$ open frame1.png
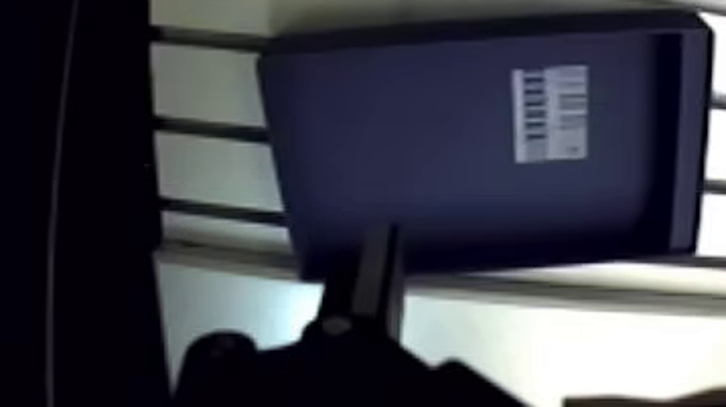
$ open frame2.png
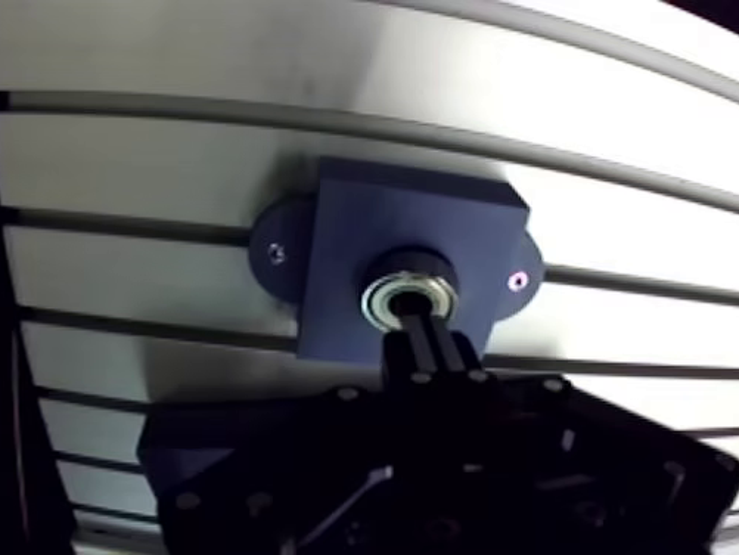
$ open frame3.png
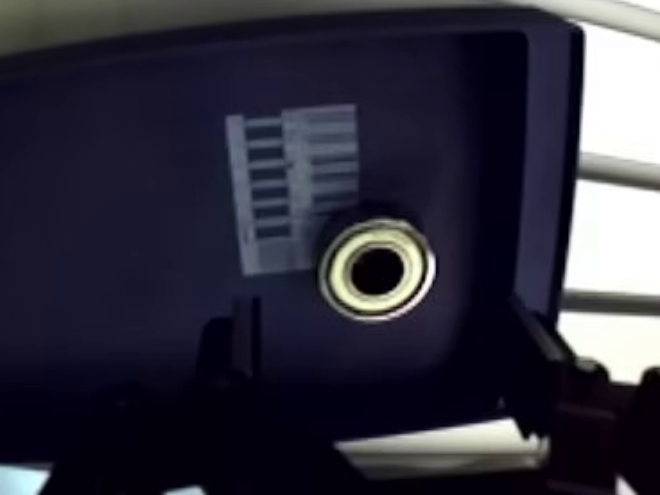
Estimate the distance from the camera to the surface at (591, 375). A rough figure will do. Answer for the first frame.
46 centimeters.

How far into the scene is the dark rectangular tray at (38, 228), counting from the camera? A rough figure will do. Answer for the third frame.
19 centimeters.

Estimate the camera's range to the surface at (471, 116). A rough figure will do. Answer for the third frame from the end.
38 centimeters.

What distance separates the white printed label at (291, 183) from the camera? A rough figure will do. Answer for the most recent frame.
19 centimeters.

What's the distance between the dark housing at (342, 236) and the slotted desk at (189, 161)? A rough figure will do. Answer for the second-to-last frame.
6 centimeters.

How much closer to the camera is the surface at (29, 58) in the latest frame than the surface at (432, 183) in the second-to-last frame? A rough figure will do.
3 centimeters.

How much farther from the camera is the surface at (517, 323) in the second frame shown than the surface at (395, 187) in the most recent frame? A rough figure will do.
5 centimeters.

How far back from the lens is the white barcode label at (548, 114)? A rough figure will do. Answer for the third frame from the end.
37 centimeters.

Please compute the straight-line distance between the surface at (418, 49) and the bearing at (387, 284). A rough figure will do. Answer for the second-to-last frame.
8 centimeters.

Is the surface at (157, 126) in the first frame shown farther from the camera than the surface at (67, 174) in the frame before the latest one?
Yes.

